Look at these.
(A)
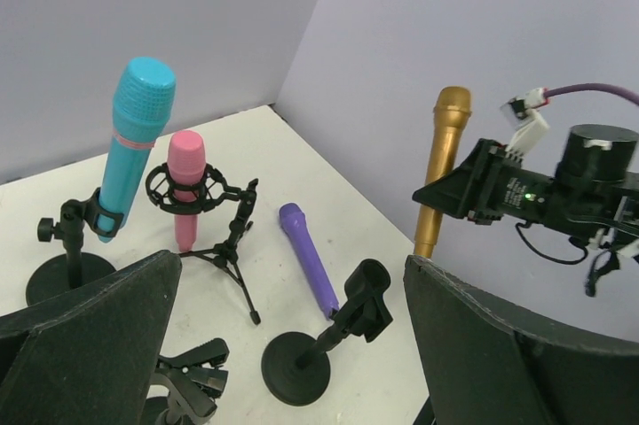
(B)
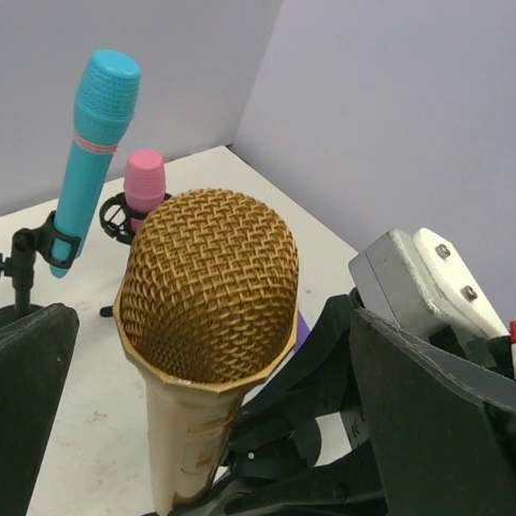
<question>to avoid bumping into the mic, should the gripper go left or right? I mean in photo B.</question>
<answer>right</answer>
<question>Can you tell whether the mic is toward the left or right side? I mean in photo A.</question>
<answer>left</answer>
